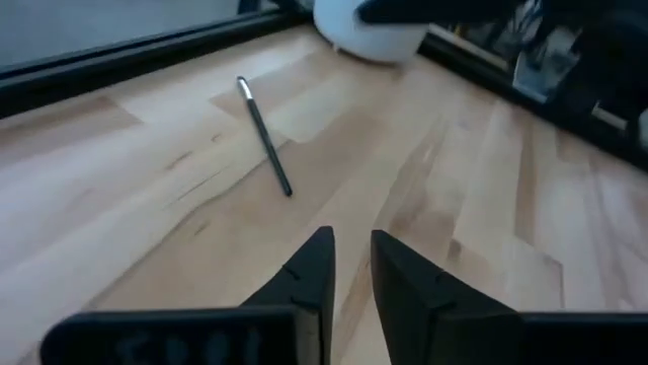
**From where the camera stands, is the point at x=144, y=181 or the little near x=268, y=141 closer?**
The point at x=144, y=181

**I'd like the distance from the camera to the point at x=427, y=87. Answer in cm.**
About 41.2cm

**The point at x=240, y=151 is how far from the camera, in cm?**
About 23.6cm

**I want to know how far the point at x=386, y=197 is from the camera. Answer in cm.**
About 25.0cm

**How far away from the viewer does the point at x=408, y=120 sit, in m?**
About 0.341m

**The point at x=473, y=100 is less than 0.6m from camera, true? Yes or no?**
Yes

